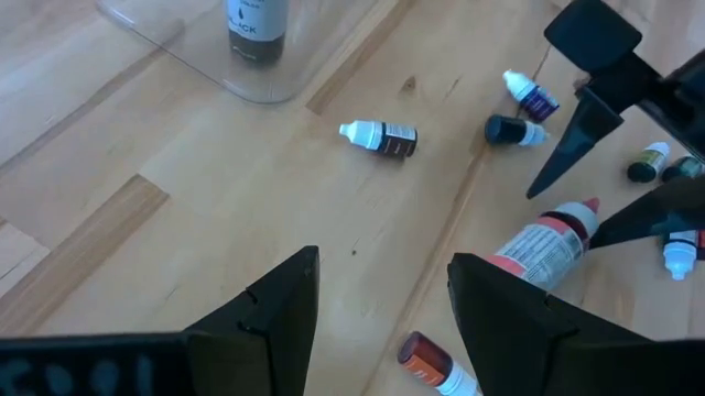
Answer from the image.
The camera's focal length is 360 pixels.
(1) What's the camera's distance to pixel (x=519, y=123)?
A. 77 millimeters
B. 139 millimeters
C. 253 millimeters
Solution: C.
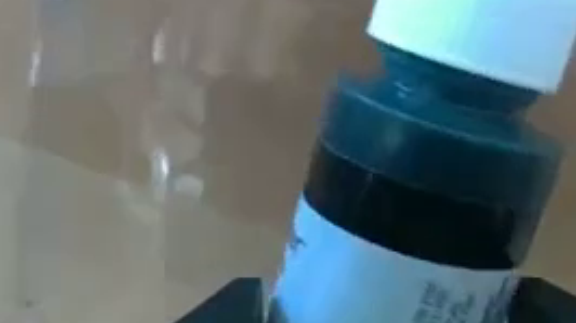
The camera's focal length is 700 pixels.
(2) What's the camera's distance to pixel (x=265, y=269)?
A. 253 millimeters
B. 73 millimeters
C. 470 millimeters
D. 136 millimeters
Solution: D.
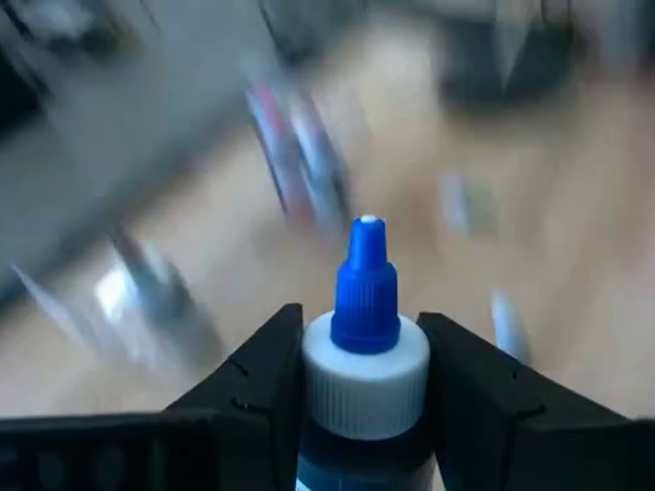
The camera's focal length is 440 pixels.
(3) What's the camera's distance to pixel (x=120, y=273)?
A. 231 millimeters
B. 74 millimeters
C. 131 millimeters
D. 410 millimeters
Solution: D.
